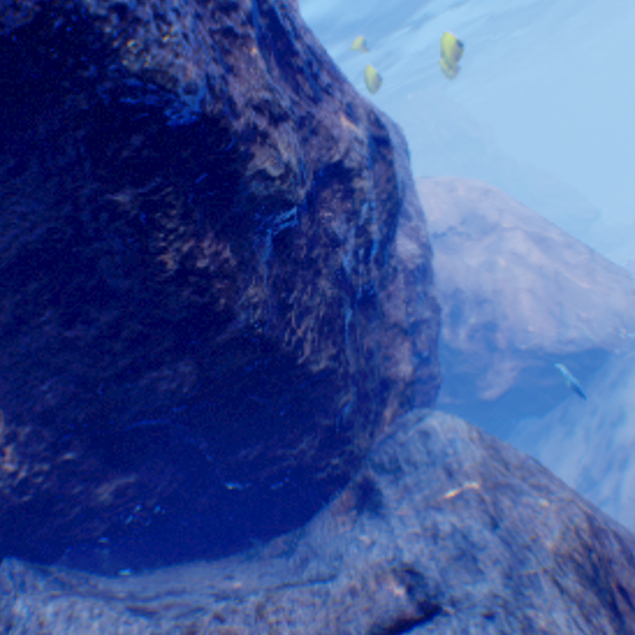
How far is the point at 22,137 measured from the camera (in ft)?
11.7

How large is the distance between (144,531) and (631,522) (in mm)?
6477

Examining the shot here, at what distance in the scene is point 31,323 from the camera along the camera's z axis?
4320 mm

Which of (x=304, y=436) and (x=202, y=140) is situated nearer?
(x=202, y=140)

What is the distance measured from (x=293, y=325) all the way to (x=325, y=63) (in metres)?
2.05

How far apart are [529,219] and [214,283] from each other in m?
13.2

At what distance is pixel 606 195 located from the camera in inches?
3030

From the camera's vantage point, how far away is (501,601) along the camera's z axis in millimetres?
3904

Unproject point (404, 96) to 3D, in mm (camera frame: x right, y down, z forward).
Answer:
(5058, -13198, 42413)

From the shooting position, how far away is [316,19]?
22.9 meters

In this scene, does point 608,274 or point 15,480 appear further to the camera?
point 608,274

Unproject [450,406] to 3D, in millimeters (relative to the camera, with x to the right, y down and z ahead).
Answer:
(2409, 1521, 13949)

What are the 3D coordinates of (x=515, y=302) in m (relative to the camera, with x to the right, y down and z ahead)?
(3.62, -0.37, 13.82)

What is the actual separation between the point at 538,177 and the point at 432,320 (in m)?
35.5

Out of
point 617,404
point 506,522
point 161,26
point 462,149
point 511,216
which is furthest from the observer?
point 462,149

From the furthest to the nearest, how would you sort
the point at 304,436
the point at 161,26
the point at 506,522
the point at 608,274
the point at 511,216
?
the point at 511,216 > the point at 608,274 > the point at 304,436 > the point at 506,522 > the point at 161,26

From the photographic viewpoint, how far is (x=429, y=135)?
42205 millimetres

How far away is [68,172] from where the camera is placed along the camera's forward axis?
375 cm

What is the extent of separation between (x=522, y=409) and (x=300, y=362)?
33.5ft

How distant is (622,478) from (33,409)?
8.43 m

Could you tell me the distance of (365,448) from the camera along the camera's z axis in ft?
19.7

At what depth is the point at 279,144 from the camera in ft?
13.4

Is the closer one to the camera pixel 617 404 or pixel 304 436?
pixel 304 436
